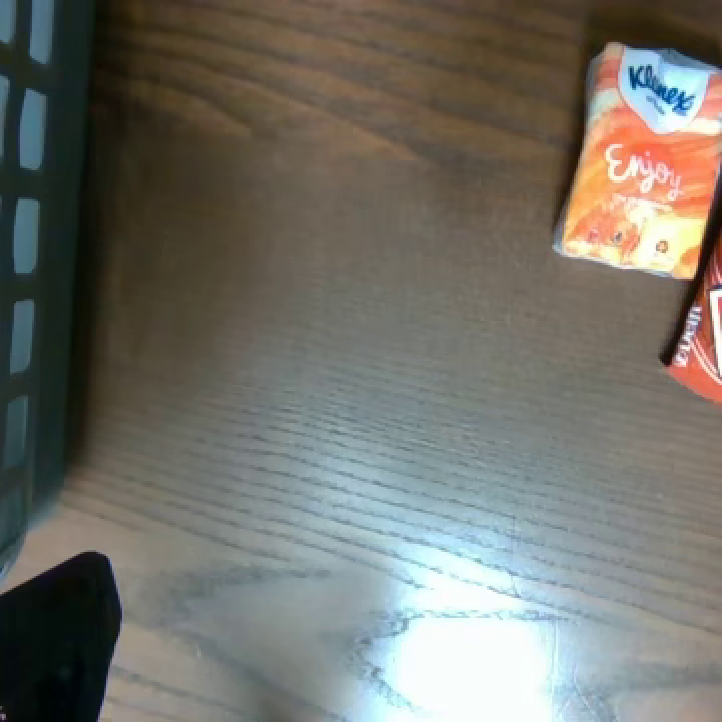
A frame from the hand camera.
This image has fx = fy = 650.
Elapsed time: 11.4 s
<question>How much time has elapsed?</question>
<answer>The elapsed time is 11.4 seconds.</answer>
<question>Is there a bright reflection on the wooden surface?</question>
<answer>Yes, light is reflecting brightly off the wooden surface.</answer>
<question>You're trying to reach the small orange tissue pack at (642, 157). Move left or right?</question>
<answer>Right</answer>
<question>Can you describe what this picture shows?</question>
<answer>A dark brown wooden surface holds an orange Kleenex pack and part of a red wrapper on the right, with a dark slotted basket-like object at the left edge and a black shape in the lower left corner.</answer>
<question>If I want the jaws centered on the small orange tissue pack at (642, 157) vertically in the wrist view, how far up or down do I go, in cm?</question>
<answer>3.7 centimeters up</answer>
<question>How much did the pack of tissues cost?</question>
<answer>I can't tell the price of the tissues from this photo.</answer>
